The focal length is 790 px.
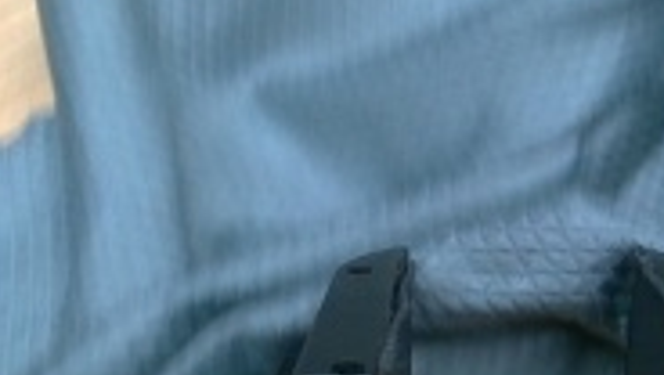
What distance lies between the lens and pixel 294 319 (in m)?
0.105

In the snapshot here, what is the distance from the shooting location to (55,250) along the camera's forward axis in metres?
0.139

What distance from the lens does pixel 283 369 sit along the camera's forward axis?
0.102 m

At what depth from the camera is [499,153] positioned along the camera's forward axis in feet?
0.433

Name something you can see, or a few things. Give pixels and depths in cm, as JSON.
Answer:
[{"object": "blue cloth", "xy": [438, 109], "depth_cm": 14.3}]

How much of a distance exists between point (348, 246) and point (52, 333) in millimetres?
45

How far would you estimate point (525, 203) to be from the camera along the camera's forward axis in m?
0.121

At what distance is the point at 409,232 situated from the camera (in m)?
0.119

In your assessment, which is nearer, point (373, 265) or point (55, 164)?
point (373, 265)

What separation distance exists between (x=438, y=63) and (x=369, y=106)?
1.7 centimetres

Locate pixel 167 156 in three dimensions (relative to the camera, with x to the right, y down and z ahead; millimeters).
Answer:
(-26, -5, 132)

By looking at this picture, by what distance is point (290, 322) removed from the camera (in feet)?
0.343

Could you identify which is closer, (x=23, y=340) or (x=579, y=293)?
(x=579, y=293)

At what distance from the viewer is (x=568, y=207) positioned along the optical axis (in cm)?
12.1

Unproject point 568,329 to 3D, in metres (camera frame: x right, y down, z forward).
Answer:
(0.032, 0.019, 0.101)

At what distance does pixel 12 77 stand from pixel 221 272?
0.255 ft

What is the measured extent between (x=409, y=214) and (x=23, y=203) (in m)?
0.072

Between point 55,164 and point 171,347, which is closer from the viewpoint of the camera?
point 171,347
